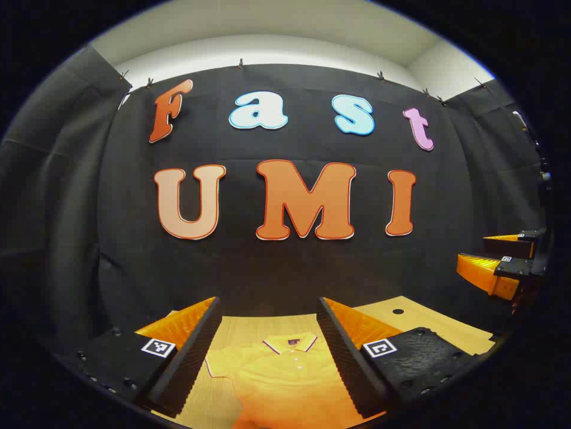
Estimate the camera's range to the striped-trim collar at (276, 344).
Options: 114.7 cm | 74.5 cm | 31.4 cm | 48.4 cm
48.4 cm
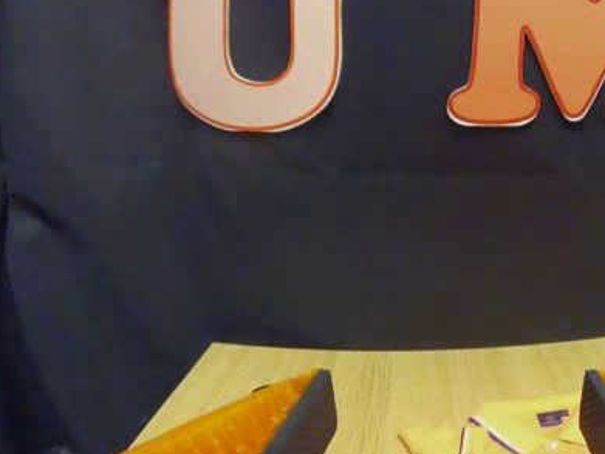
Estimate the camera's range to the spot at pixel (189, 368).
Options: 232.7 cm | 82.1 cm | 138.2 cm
82.1 cm
